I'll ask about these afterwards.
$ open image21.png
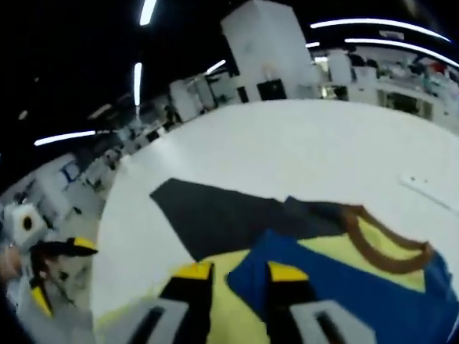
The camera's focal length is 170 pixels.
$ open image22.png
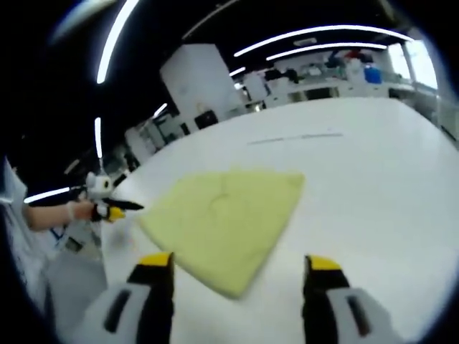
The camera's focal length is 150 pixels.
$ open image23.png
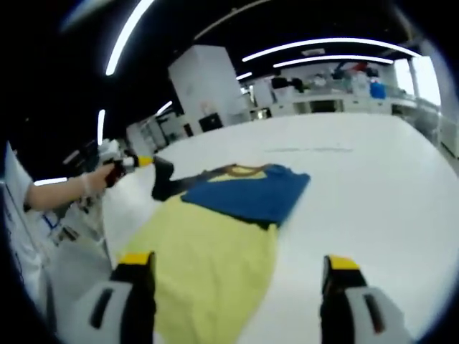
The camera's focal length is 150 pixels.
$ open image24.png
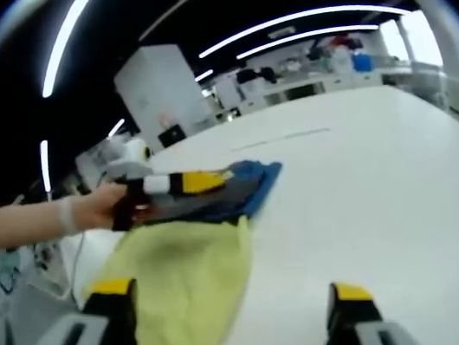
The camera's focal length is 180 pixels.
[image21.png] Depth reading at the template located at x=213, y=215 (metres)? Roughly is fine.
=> Roughly 0.3 metres.
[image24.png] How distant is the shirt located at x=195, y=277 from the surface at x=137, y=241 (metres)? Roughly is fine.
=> Best guess: 0.2 metres.
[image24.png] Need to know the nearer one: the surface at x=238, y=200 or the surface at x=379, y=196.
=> Should be the surface at x=379, y=196.
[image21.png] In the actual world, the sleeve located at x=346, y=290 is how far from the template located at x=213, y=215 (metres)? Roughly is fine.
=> Close to 0.2 metres.
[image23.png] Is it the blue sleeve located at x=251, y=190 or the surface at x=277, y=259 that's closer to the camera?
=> Pretty sure it's the surface at x=277, y=259.
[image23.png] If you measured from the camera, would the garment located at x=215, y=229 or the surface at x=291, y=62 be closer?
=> The garment located at x=215, y=229, I think.
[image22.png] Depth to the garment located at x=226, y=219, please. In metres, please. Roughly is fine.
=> Approximately 0.2 metres.
